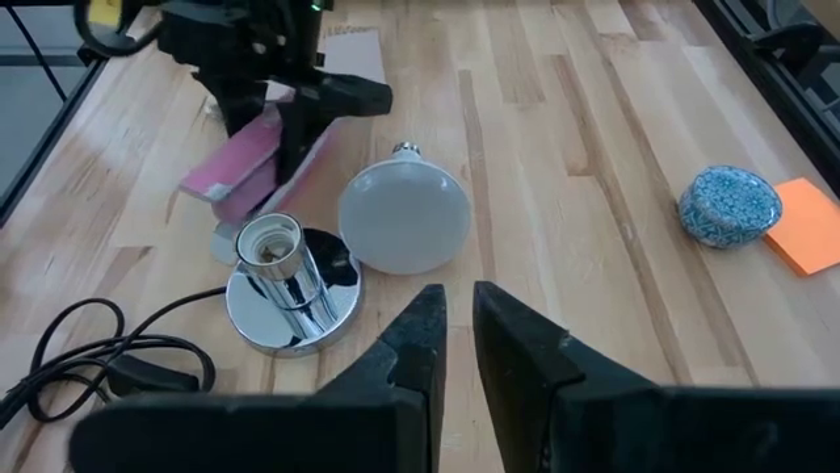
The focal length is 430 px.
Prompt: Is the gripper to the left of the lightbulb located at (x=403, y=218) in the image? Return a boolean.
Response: false

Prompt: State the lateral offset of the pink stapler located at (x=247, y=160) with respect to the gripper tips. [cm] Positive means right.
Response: -13.3

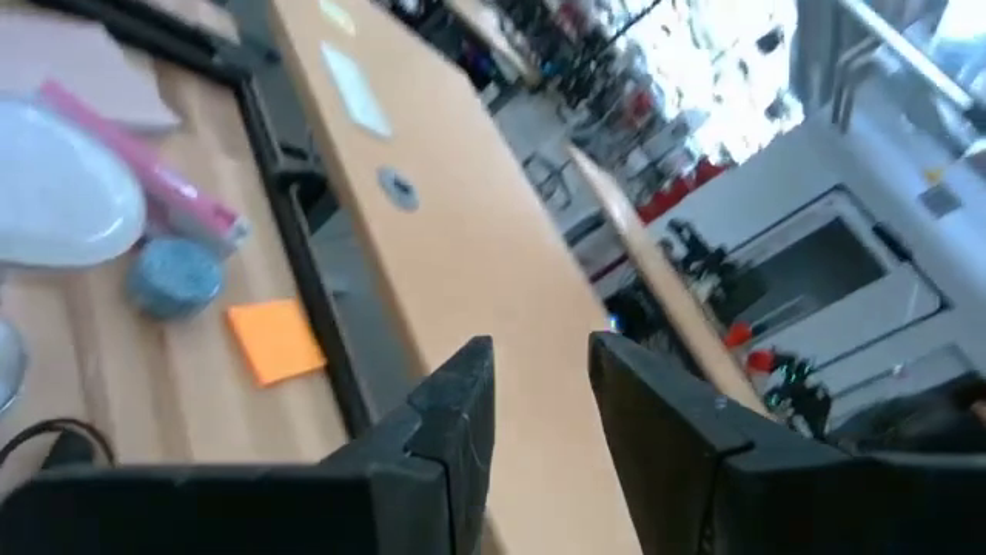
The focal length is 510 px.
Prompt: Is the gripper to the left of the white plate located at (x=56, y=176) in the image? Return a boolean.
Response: false

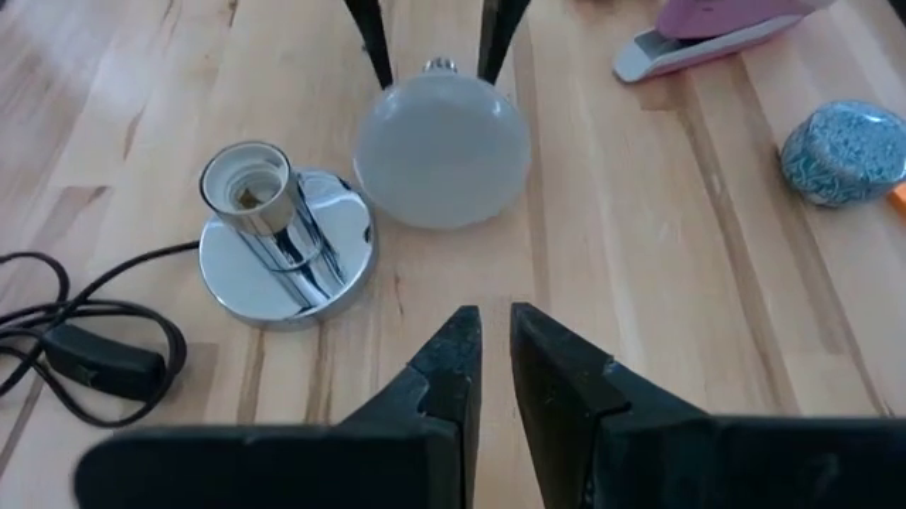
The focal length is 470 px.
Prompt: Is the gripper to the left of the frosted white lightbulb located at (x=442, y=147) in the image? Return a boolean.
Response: false

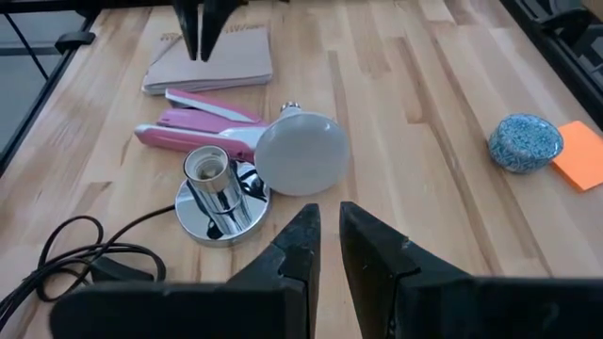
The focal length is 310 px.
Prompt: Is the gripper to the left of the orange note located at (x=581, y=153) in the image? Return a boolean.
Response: true

